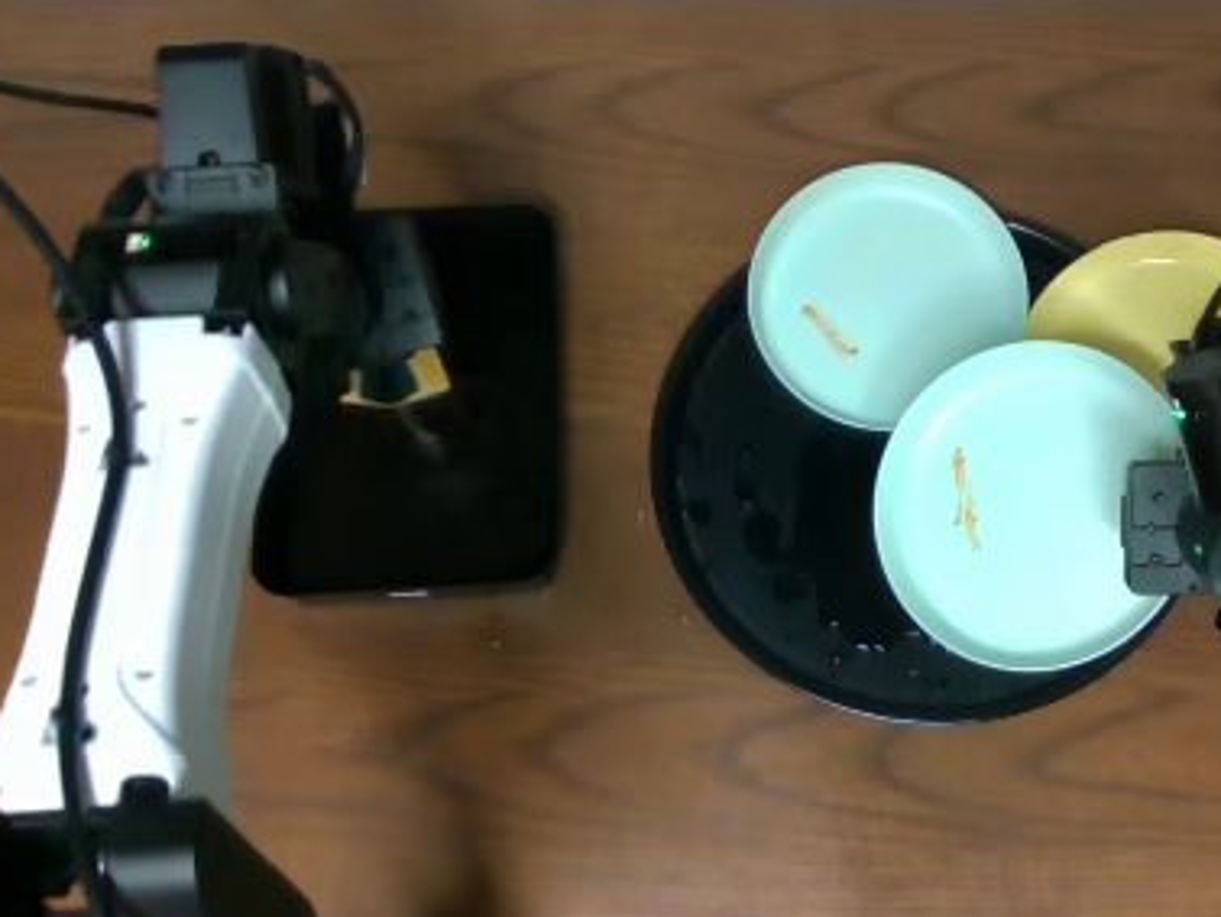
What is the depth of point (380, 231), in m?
0.705
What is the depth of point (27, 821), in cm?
42.6
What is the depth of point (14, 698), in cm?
43.9
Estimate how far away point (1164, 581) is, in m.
0.708
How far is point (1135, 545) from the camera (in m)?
0.704
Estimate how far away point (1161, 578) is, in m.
0.707
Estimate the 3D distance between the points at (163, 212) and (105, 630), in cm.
20.8
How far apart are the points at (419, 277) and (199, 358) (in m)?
0.214
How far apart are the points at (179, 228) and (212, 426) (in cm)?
9.0
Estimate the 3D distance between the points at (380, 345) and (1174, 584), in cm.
39.8
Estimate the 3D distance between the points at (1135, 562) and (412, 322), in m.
0.364
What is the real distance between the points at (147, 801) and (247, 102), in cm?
29.3
